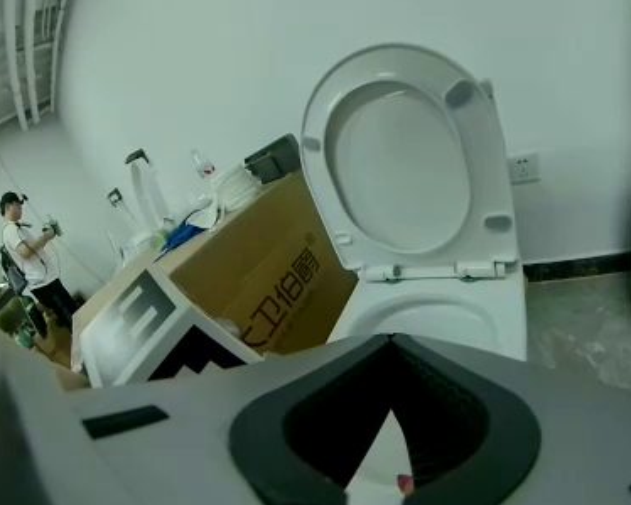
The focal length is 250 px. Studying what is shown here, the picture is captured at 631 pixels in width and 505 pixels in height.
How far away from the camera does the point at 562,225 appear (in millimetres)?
505

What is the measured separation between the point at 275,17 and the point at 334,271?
2.599ft

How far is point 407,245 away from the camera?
452 mm

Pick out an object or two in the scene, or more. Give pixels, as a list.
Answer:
- dark hollow [436,419]

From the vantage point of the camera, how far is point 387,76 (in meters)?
0.30

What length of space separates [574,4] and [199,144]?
1371mm

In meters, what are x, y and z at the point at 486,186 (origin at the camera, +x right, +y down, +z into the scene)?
(0.239, -0.090, 0.295)

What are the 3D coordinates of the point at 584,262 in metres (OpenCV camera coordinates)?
(0.836, 0.072, 0.522)

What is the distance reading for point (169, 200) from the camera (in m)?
1.41

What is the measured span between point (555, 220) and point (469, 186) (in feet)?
1.64

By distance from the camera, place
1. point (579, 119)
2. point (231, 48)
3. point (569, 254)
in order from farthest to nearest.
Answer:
point (231, 48)
point (569, 254)
point (579, 119)

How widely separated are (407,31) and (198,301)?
2.465 ft

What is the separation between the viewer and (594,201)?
0.41 meters

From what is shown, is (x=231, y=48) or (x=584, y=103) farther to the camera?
(x=231, y=48)

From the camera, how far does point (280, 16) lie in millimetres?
562

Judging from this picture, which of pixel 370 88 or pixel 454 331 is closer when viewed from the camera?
pixel 370 88

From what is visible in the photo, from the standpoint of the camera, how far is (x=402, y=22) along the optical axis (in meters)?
0.42

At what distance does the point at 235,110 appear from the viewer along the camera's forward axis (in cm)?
85.9
